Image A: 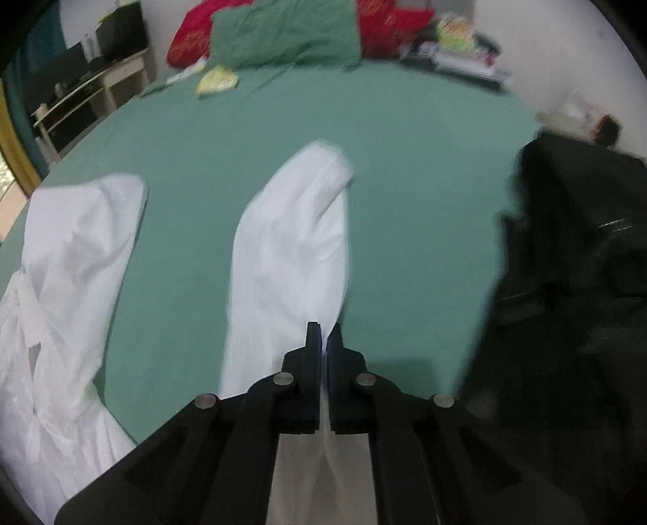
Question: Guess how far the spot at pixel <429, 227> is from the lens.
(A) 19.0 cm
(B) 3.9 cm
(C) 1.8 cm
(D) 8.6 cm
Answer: (A)

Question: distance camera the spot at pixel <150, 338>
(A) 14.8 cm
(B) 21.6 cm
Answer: (A)

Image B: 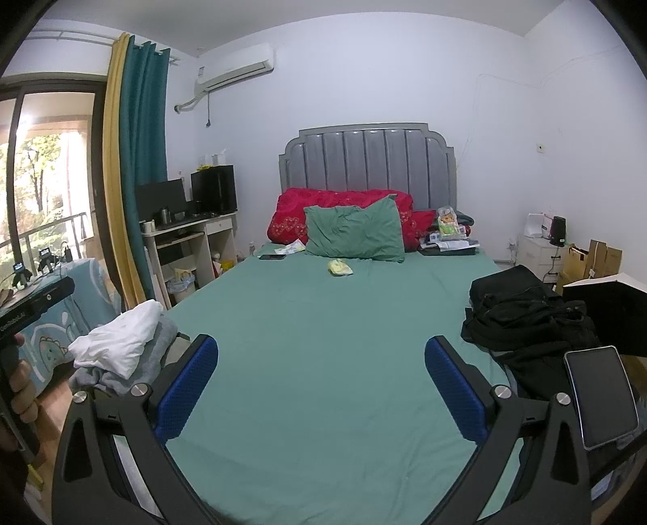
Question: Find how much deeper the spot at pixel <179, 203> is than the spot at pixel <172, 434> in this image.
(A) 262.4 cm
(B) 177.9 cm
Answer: (B)

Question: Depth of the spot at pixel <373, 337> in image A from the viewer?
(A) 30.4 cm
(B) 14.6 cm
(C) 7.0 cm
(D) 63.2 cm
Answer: (B)

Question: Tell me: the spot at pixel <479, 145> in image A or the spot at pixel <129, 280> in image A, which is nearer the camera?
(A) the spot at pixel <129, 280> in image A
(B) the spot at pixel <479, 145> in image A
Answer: (A)

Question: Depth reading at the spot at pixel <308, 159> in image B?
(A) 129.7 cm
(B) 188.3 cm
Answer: (B)

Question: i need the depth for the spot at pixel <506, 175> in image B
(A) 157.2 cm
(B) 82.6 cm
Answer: (A)

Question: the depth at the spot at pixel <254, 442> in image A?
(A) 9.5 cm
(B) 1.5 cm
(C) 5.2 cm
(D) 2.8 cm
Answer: (C)

